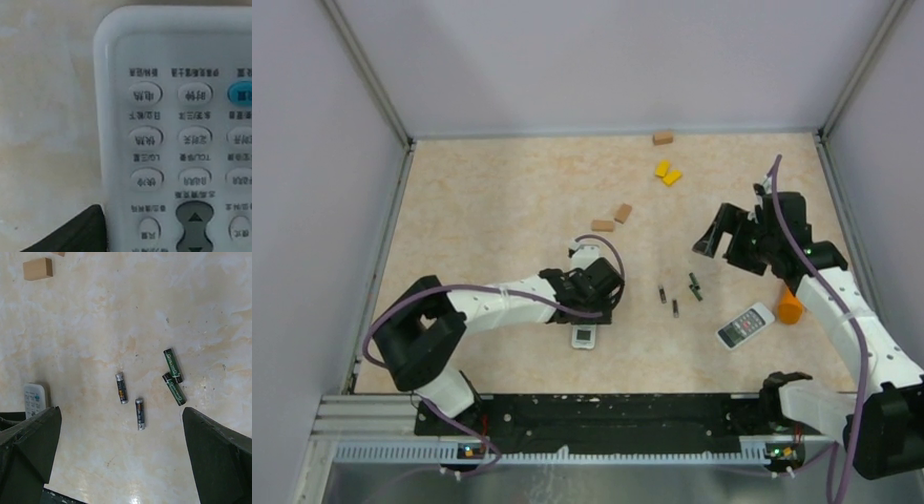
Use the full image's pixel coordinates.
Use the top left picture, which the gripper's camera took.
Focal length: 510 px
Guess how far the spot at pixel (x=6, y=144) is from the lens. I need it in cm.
It's roughly 15.9 cm from the lens.

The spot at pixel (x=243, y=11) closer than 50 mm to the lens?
nope

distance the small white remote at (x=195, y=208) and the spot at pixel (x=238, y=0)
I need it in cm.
Just about 5.8 cm.

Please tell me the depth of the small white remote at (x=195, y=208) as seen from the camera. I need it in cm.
It's roughly 13.3 cm from the lens.

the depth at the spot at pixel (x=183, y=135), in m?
Roughly 0.127 m from the viewpoint.

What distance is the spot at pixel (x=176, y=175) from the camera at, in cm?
About 13.3 cm from the camera.

